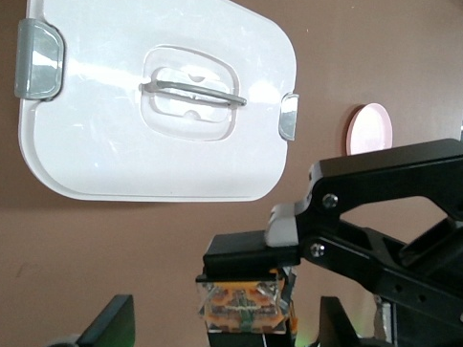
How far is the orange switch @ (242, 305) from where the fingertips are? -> Distance from the claw tips to the orange switch @ (242, 305) is estimated at 3.2 centimetres.
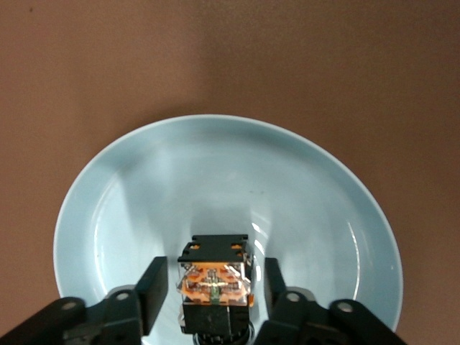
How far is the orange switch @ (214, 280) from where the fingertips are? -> Distance from the claw tips to the orange switch @ (214, 280) is estimated at 3.4 centimetres.
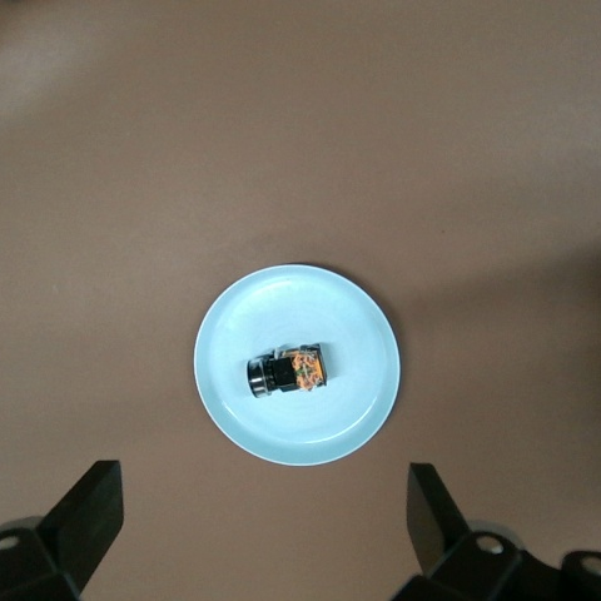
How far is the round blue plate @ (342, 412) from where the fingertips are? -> Distance from the claw tips to the round blue plate @ (342, 412) is estimated at 29.2 centimetres.
